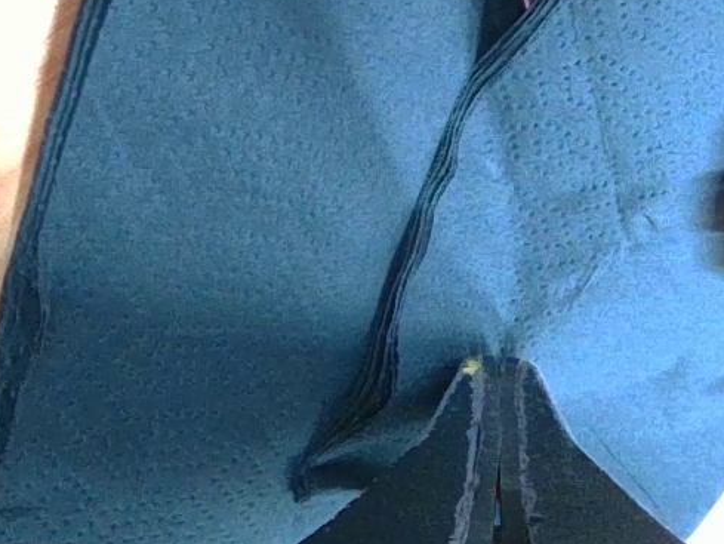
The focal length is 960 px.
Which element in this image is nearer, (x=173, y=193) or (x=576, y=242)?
(x=173, y=193)

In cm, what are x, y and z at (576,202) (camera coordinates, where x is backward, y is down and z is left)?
(-13.9, -1.0, -3.2)

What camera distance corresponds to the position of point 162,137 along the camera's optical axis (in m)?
0.103

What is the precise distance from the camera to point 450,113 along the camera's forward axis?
0.123 meters

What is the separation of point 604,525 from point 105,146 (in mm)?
60

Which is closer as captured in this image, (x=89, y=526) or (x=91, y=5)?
(x=91, y=5)

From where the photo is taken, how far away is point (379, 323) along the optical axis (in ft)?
0.430

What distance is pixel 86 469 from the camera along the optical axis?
11.4 cm

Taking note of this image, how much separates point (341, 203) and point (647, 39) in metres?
0.049

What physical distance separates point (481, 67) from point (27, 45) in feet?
0.178

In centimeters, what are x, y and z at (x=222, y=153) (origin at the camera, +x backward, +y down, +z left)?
(-10.7, -1.3, 1.4)

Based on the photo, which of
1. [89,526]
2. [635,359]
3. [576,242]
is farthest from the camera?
[635,359]

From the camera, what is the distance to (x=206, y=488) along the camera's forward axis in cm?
12.6

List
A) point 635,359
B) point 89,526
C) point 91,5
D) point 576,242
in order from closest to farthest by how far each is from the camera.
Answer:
point 91,5, point 89,526, point 576,242, point 635,359

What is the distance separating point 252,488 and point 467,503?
48 mm

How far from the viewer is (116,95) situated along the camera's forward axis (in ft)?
0.323

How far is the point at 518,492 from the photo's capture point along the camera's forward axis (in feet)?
0.300

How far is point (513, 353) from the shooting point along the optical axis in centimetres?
14.7

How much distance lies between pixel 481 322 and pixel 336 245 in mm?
30

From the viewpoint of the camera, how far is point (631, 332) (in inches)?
6.36

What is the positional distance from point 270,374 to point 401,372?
0.066 feet

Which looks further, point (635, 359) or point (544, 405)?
point (635, 359)

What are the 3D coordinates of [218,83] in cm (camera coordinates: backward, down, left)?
(-10.3, -2.0, 1.4)
